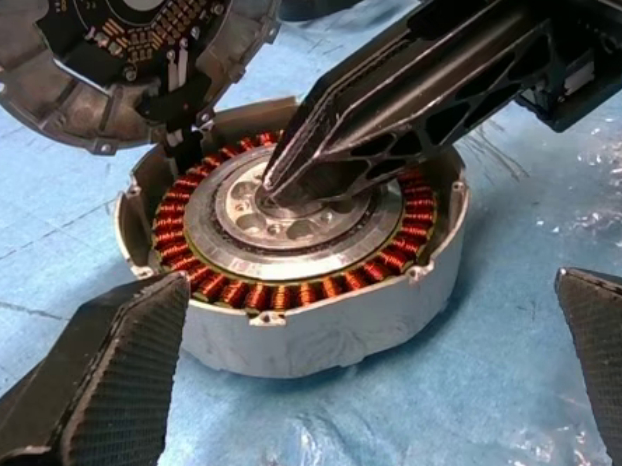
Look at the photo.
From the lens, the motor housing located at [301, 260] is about 138 millimeters away.
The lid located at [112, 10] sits 142 millimeters from the camera.
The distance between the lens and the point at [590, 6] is 110 millimeters.
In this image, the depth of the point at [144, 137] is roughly 168 millimeters.
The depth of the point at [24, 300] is 177 millimeters.
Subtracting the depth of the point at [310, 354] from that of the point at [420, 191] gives 25 millimeters.
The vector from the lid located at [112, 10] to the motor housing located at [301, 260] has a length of 79 millimeters.
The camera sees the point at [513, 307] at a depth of 155 millimeters.
